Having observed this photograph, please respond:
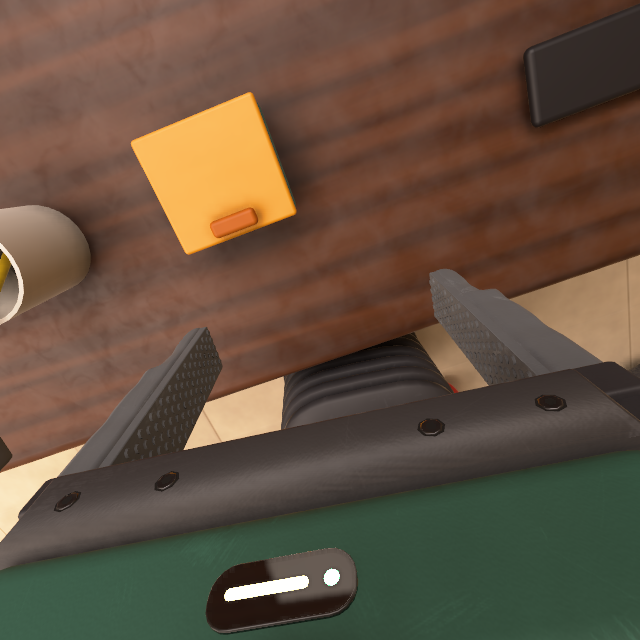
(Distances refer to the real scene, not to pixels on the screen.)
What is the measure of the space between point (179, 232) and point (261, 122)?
139 millimetres

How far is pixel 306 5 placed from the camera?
0.379 meters

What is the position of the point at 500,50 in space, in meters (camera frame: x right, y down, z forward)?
(0.195, -0.291, 0.402)

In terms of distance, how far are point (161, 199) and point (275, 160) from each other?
0.124 metres

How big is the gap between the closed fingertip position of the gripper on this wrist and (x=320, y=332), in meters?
0.331

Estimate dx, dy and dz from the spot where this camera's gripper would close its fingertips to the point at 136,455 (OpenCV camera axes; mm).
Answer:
(-55, 39, -75)

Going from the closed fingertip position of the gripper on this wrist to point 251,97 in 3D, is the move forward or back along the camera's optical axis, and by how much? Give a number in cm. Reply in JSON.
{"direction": "forward", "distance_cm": 16.6}

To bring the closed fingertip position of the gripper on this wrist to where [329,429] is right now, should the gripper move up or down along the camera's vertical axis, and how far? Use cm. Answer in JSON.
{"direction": "down", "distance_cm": 2.0}

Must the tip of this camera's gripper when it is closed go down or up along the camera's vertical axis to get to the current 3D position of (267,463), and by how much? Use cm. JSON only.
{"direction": "down", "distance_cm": 2.5}

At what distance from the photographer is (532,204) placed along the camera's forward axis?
0.465 meters

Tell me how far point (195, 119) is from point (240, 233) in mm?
113

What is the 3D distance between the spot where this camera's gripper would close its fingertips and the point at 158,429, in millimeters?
90

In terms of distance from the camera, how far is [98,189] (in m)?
0.435

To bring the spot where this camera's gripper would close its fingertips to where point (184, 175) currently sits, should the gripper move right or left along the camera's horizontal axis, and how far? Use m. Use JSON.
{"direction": "left", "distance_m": 0.137}

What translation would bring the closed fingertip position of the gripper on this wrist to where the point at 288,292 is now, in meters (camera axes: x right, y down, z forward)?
(-0.042, -0.037, 0.307)

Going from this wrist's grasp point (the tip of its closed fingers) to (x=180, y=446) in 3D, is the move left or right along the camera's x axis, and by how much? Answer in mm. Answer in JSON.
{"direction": "left", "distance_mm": 51}

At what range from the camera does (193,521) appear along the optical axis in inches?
2.37

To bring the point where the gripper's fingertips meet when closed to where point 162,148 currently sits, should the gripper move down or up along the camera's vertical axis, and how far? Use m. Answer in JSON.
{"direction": "up", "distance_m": 0.169}

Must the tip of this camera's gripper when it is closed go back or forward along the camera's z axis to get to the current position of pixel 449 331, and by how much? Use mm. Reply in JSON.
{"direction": "back", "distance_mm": 22}

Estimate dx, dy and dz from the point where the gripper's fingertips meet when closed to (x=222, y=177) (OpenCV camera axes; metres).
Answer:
(-0.099, -0.145, 0.191)
